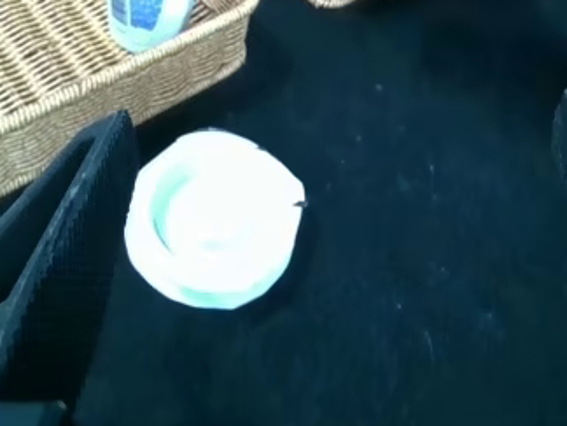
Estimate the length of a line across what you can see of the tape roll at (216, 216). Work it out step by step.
Physical span ≈ 10.4 cm
Opposite edges: (191, 306), (236, 135)
Span in pixels = √((236 - 191)² + (306 - 135)²) = 177 px
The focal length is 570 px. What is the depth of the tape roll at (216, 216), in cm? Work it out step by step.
Distance from the camera = focal length × physical span / span in pixels = 570 × 10.4 / 177 = 33.5 cm
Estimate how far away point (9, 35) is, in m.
0.385
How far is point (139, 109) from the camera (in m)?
0.371
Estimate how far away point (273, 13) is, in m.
0.459
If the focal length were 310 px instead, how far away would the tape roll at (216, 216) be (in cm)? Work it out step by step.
Distance from the camera = focal length × physical span / span in pixels = 310 × 10.4 / 177 = 18.2 cm
